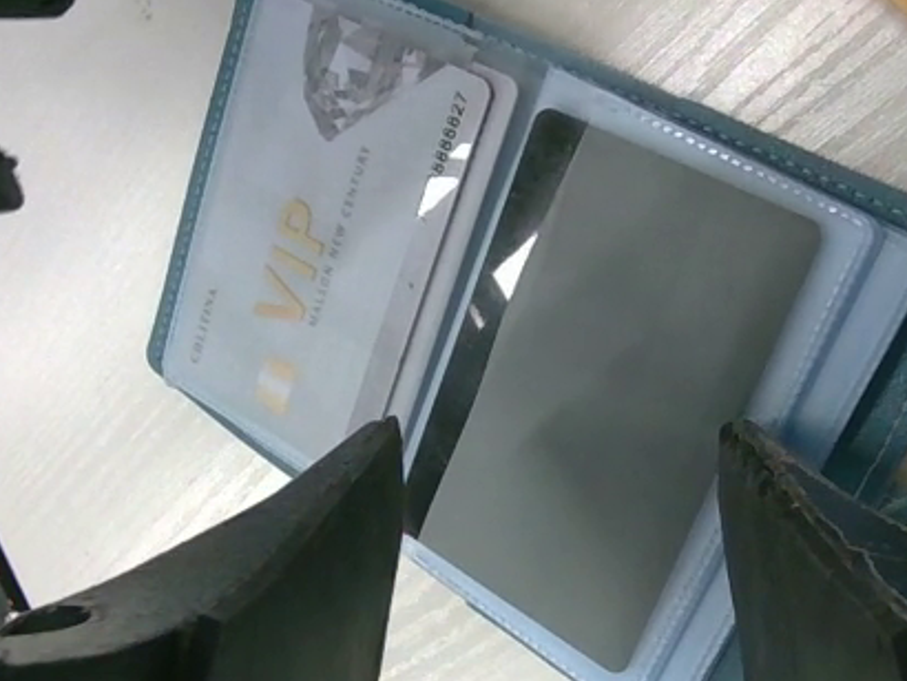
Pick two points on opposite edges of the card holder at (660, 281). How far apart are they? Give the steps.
True span ≈ 9.7 cm
Opposite edges: (425, 567), (638, 84)
Apparent span = √((638 − 425)² + (567 − 84)²) = 528 px
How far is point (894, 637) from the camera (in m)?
0.071
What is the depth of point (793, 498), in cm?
10.9
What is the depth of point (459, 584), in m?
0.178
